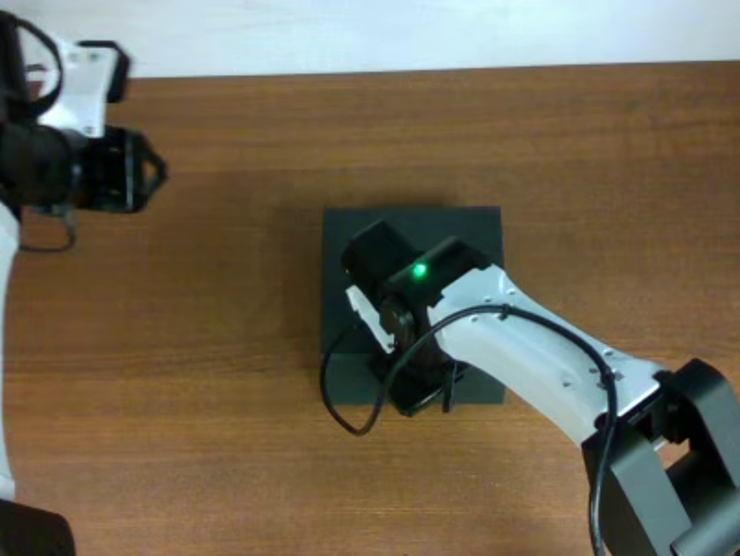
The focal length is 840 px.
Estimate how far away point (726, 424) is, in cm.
48.6
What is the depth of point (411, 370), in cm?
77.6
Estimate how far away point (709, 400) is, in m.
0.481
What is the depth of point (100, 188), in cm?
65.5
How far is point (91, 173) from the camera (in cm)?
63.7
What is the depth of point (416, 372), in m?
0.771
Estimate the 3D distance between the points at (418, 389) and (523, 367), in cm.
25.1
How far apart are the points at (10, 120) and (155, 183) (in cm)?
20.4
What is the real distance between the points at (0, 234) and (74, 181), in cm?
14.0
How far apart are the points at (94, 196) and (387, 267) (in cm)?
24.3
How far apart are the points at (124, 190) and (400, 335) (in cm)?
24.2
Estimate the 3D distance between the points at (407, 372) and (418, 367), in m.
0.030
